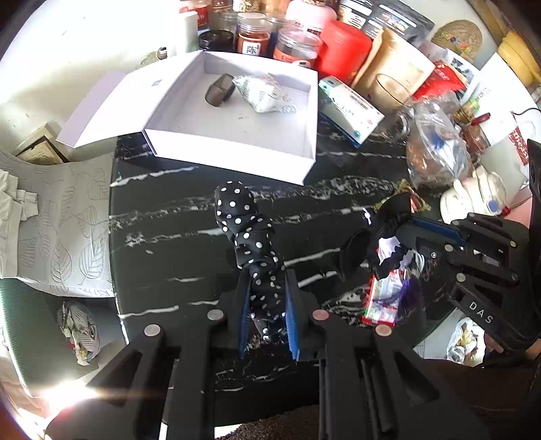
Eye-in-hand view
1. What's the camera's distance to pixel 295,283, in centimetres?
10.2
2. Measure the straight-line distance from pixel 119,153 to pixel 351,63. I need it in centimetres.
44.8
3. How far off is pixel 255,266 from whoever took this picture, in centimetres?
10.8
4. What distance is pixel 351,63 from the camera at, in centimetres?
29.7
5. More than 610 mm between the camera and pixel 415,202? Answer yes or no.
no
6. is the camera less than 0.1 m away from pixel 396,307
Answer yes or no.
no
